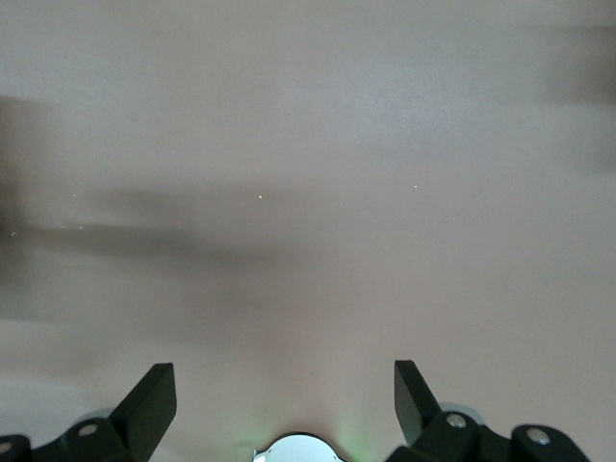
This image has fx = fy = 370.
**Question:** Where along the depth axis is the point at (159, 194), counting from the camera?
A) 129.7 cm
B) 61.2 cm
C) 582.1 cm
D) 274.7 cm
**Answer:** B

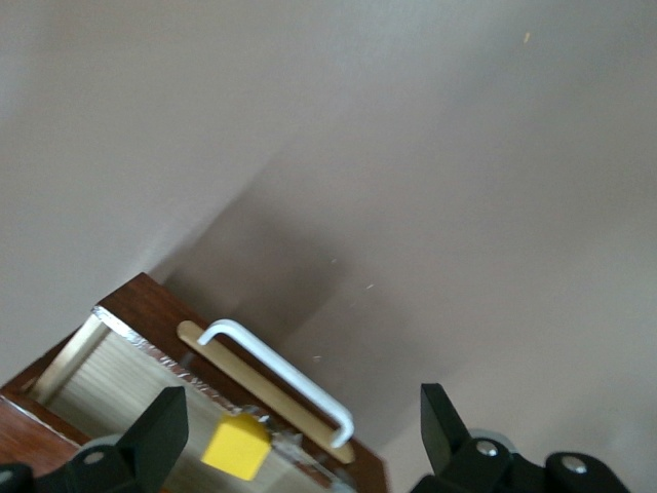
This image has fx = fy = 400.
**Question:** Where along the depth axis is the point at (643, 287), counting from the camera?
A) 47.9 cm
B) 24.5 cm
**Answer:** A

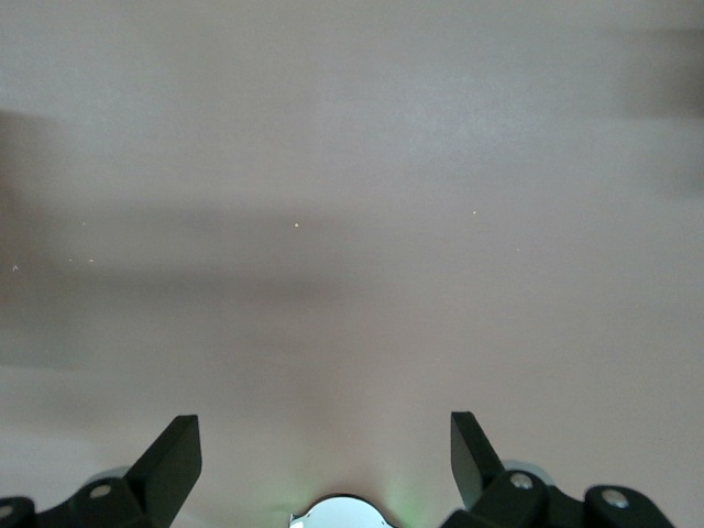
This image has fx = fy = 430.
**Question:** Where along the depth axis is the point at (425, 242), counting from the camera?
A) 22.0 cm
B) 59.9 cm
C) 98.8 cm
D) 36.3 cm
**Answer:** B

